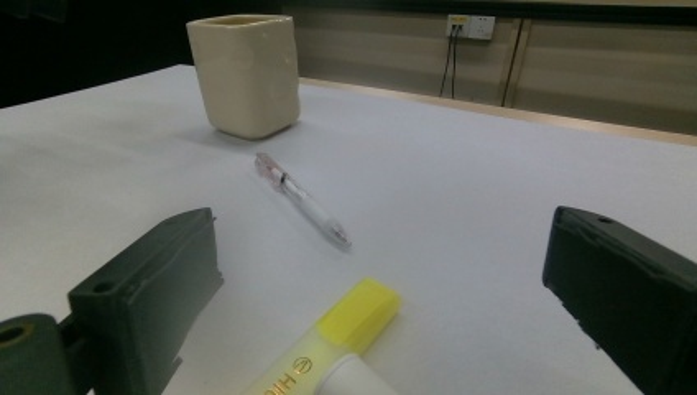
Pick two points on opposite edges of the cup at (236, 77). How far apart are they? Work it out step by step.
Physical span ≈ 9.7 cm
Endpoints: (199, 83), (297, 69)
Span in pixels = sqrt((297 - 199)^2 + (83 - 69)^2) = 99 px
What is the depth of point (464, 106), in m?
0.503
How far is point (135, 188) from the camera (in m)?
0.284
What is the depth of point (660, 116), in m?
1.248
